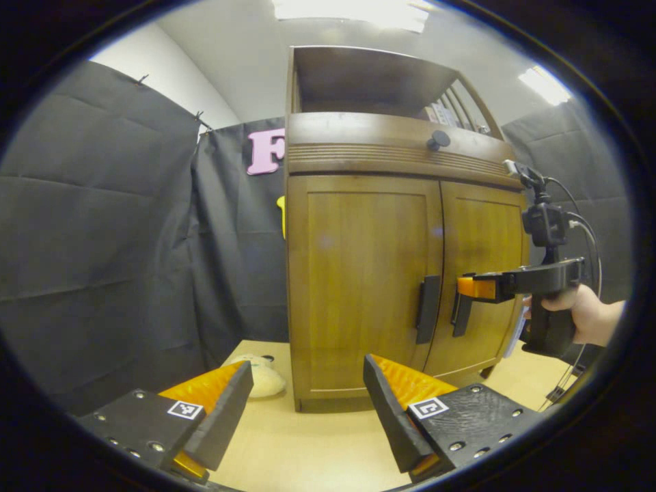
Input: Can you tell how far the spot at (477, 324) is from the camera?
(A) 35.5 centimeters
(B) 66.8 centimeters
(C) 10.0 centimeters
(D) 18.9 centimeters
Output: A
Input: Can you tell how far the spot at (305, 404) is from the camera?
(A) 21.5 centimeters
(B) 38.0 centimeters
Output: B
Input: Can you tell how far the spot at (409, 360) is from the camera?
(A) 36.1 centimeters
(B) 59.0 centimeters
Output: A
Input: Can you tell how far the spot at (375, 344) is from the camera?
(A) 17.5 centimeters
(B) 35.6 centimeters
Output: B
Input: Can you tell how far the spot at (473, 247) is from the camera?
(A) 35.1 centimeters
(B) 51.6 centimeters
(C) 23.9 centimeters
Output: A
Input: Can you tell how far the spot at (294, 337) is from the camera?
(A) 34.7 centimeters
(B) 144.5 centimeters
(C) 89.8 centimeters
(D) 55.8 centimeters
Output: A
